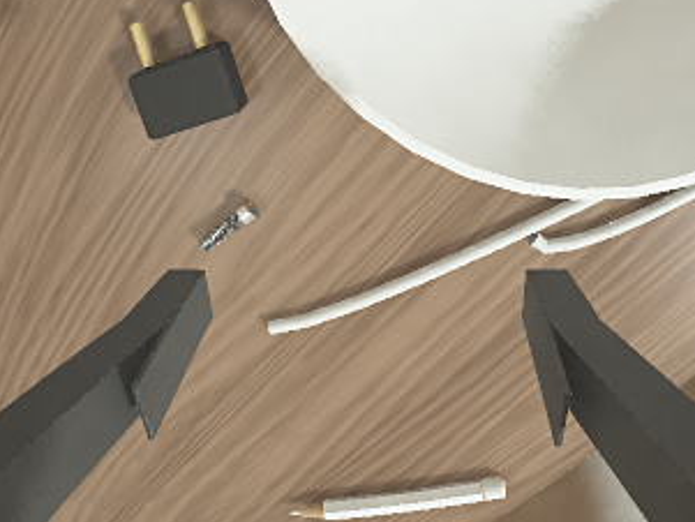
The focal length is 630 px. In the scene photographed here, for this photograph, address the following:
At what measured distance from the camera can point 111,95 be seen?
0.197 metres

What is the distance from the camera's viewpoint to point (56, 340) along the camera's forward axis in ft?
0.819

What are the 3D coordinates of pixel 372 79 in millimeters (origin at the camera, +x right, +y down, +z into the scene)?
(6, -44, 148)

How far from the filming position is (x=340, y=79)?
5.52 inches

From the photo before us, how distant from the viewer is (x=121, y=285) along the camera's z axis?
232 millimetres

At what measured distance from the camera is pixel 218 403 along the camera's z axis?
0.831ft

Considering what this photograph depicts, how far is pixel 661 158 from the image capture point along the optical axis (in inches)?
5.75

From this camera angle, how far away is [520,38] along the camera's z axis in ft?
0.545

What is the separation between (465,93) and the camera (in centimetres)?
15.9

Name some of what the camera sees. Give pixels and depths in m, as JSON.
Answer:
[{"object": "bolt", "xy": [232, 225], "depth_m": 0.207}, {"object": "plug", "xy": [185, 81], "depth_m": 0.179}, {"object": "pencil", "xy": [407, 500], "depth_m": 0.258}]
